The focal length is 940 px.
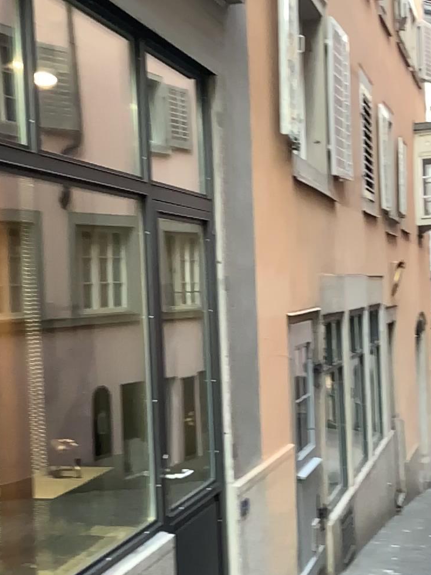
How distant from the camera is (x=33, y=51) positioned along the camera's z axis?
125 inches

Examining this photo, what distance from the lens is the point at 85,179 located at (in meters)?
3.46

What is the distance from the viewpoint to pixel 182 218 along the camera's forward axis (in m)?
4.42

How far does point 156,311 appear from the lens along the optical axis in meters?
4.23

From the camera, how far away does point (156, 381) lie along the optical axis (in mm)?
4220

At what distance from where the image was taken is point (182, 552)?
4.39 metres

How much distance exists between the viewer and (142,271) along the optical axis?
418cm
